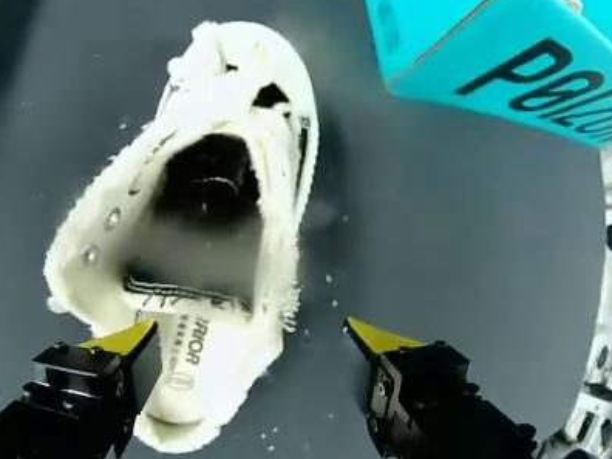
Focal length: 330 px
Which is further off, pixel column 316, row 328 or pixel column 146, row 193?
pixel column 316, row 328

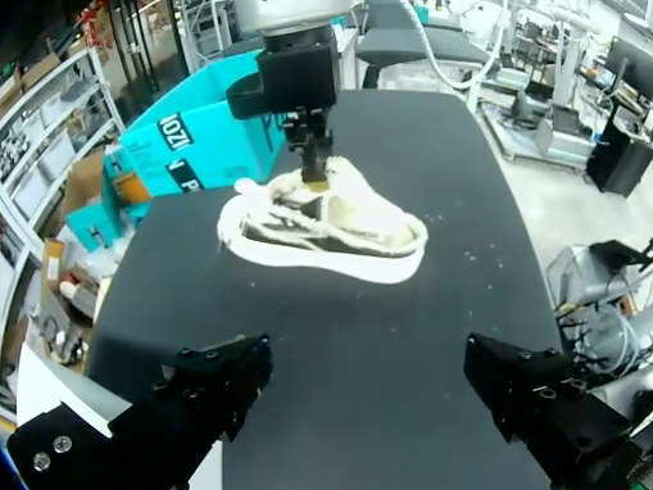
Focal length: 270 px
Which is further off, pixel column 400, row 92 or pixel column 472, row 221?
pixel column 400, row 92

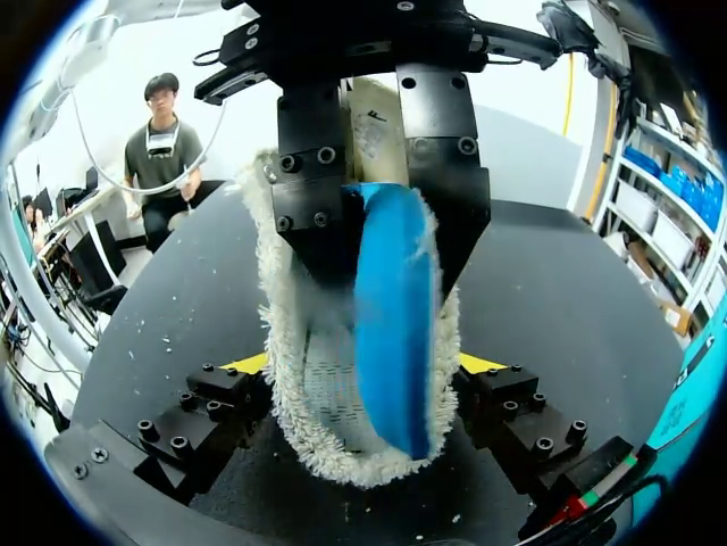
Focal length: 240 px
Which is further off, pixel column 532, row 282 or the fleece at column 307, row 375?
pixel column 532, row 282

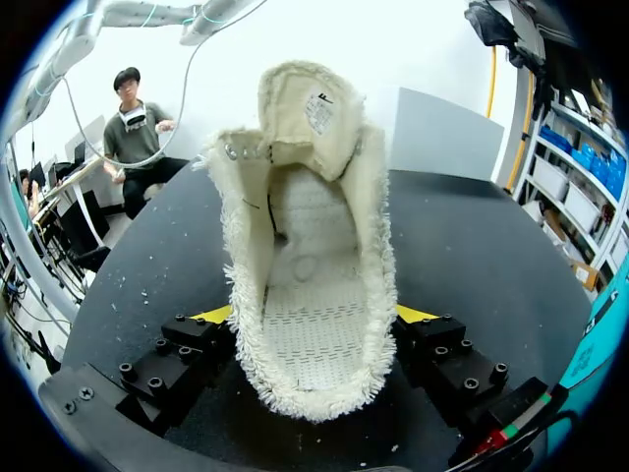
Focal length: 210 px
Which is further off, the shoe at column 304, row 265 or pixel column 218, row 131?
the shoe at column 304, row 265

